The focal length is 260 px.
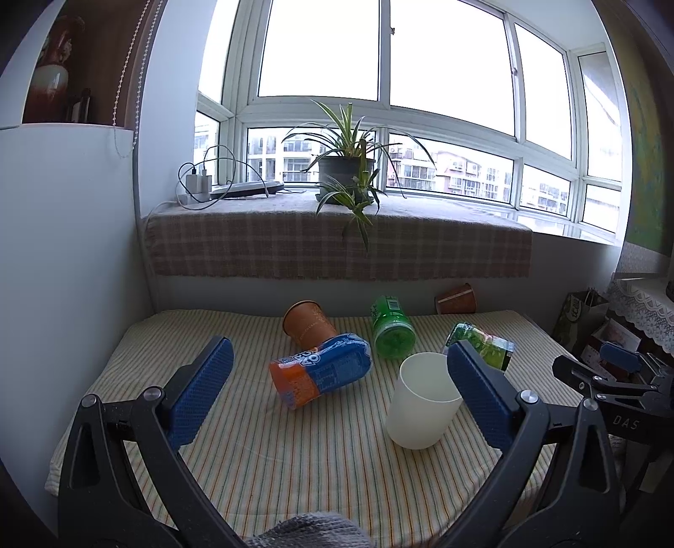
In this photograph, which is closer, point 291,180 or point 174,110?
point 174,110

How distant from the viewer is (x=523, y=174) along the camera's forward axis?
4.116ft

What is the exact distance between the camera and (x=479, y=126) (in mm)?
1133

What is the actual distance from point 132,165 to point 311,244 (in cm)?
42.9

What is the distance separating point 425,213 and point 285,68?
1.040m

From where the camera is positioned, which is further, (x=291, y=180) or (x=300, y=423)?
(x=291, y=180)

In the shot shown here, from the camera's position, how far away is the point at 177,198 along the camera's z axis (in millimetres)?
572

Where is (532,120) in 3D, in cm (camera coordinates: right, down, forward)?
(126.6, -95.9, 111.8)

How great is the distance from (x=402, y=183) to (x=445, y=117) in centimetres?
44.7

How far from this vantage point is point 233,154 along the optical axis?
1.043m

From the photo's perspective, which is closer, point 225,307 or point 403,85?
point 225,307

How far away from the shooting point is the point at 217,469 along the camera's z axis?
7.28 inches

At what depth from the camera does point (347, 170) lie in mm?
573

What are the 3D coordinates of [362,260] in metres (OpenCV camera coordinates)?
(0.048, -0.015, 0.509)

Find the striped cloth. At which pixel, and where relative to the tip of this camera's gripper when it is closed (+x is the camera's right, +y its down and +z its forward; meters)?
[295,464], offset (-0.043, 0.166, 0.078)

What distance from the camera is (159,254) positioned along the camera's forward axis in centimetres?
46.4

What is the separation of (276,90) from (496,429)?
1342 mm

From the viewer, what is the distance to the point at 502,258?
54.0 centimetres
